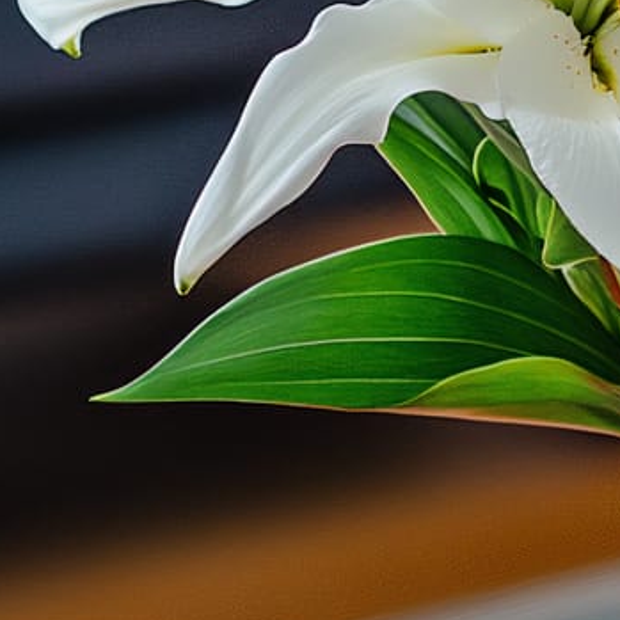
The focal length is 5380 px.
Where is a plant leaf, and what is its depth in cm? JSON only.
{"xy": [384, 329], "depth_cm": 122.4}
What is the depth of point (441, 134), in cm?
126.3
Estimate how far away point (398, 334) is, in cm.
122.4
